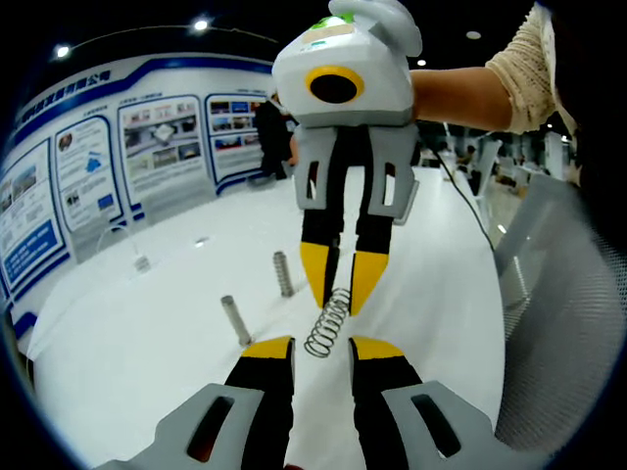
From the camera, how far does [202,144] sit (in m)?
1.83

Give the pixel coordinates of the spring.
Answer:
(327, 321)

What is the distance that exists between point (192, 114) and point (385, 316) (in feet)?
8.10

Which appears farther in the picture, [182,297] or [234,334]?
[182,297]

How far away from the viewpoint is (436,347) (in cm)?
14.8

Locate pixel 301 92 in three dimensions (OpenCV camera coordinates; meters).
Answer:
(-0.008, -0.075, 0.086)

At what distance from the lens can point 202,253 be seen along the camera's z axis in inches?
15.61

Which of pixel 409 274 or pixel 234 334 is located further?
pixel 409 274

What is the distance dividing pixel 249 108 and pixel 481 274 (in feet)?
9.28

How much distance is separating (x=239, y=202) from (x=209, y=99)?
74.69 inches

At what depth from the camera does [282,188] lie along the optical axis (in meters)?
1.02

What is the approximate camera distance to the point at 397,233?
0.38m

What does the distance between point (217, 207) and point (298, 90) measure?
2.892 feet

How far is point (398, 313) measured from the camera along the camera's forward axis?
7.77 inches

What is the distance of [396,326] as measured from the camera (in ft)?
0.60

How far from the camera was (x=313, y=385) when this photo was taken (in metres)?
0.14

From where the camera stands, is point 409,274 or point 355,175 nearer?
point 409,274

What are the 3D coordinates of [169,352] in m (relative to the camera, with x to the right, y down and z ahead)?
(-0.164, 0.124, 0.163)
